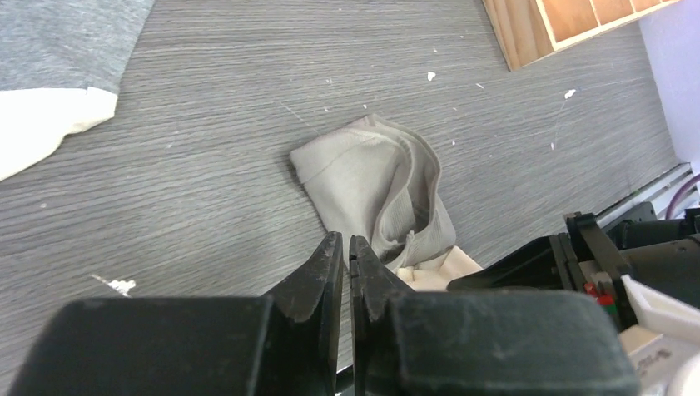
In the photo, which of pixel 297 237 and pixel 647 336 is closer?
pixel 647 336

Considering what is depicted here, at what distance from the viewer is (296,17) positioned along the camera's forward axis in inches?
10.11

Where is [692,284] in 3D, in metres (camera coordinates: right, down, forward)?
(0.148, 0.038, 0.153)

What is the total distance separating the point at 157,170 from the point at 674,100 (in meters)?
0.770

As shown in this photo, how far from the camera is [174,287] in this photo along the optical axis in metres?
0.196

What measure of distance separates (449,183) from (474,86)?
4.18 inches

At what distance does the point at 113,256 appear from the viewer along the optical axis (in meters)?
0.183

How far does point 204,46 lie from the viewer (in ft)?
0.726

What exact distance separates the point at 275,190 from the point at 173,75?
0.090m

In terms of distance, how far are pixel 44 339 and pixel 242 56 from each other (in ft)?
0.755

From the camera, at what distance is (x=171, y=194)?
20.1 cm

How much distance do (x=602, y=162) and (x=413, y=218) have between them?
33.1 cm

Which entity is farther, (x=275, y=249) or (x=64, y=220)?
(x=275, y=249)

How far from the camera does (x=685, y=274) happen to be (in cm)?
15.6

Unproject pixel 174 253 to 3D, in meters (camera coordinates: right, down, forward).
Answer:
(-0.097, 0.031, 0.198)

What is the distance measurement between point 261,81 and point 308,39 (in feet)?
0.171

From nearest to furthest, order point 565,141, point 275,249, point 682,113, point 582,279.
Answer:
point 582,279, point 275,249, point 565,141, point 682,113

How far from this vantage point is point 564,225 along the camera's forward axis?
1.278 ft

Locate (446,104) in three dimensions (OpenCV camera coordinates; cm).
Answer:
(8.7, -8.4, 32.3)

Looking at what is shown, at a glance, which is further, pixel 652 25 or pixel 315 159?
pixel 652 25

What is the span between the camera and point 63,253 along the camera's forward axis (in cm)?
17.4

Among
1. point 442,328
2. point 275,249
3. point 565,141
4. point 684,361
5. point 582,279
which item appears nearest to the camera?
point 442,328

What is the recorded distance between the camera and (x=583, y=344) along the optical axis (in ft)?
0.103
